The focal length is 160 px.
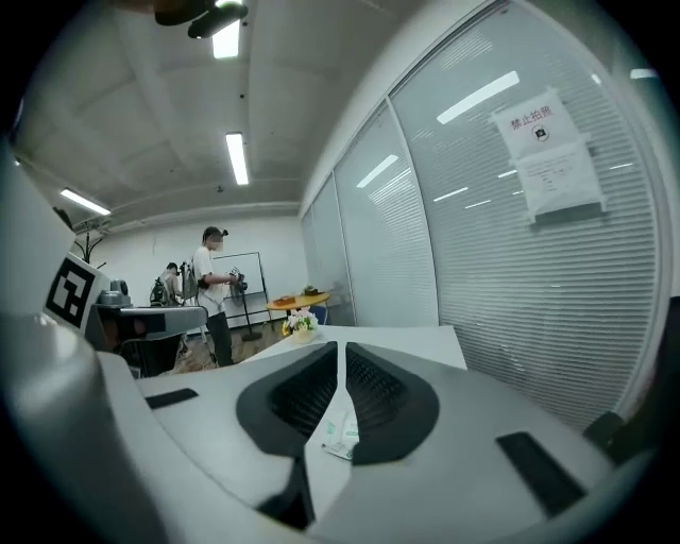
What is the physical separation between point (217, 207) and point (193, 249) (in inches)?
51.72

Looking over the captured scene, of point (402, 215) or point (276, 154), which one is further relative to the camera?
point (276, 154)

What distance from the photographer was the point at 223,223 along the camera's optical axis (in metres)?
3.756

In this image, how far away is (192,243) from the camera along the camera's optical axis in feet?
11.149

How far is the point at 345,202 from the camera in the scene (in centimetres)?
184.8

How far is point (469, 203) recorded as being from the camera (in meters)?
0.655

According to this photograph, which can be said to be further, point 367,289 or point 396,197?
point 367,289

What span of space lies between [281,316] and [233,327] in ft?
4.401

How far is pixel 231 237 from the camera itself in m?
3.828

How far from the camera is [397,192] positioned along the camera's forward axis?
43.04 inches

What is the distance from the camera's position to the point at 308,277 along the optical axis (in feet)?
14.702

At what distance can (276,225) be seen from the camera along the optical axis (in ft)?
14.176

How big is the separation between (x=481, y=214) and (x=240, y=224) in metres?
4.887

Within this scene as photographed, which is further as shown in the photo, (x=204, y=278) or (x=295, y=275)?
(x=295, y=275)

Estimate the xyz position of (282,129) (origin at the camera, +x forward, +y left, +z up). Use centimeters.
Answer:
(244.6, 114.5, 271.1)

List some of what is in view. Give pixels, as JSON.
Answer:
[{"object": "pack", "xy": [340, 435]}]

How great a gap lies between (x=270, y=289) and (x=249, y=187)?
289.2cm

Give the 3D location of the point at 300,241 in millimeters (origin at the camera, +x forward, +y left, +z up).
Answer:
(4548, 1184, 771)
